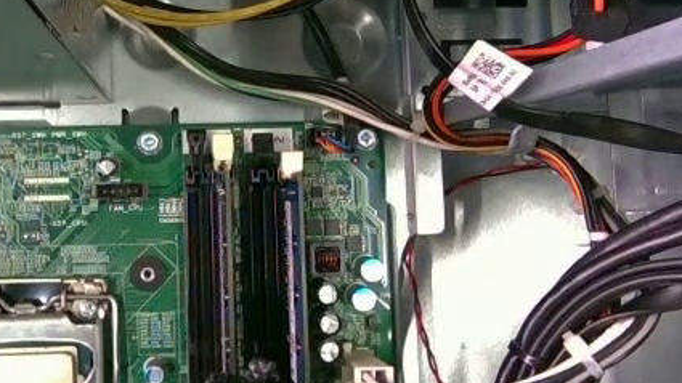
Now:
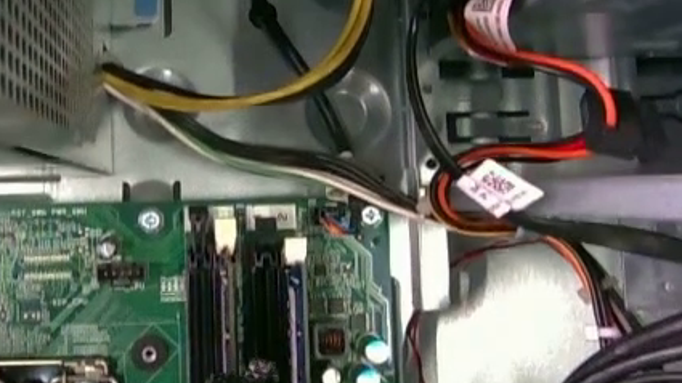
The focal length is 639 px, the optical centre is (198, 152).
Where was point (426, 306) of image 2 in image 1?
[421, 231]
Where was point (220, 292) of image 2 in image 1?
[218, 210]
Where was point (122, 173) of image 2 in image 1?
[121, 101]
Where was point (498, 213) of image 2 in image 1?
[489, 108]
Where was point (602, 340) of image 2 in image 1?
[593, 243]
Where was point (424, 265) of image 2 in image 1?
[419, 191]
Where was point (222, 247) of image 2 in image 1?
[219, 162]
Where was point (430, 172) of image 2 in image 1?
[425, 97]
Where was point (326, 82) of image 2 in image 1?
out of view
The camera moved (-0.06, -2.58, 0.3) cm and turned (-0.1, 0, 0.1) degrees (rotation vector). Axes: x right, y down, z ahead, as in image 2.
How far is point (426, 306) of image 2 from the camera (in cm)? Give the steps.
Same point in image 1: (421, 231)
Lens distortion: small
With the camera's turn undone = (421, 231) rotated by (0.1, 0, -0.1) degrees = (421, 229)
Parallax in y = 229 - 306 = -77 px
Pixels from centre = 229 - 152 = 77 px
Depth = (focal length × move down - pixels from centre × move ahead) / parallax = (639 × (-2.58) - 77 × 0.3) / (-77) = (-1648.62 - 23.1) / (-77) = -1671.72 / (-77) = 21.7 cm
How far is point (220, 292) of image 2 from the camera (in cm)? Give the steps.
Same point in image 1: (218, 210)
Lens distortion: small
With the camera's turn undone = (218, 210) rotated by (0.1, 0, -0.1) degrees = (218, 209)
Parallax in y = 209 - 292 = -83 px
Pixels from centre = 209 - 152 = 57 px
Depth = (focal length × move down - pixels from centre × move ahead) / parallax = (639 × (-2.58) - 57 × 0.3) / (-83) = (-1648.62 - 17.1) / (-83) = -1665.72 / (-83) = 20.1 cm
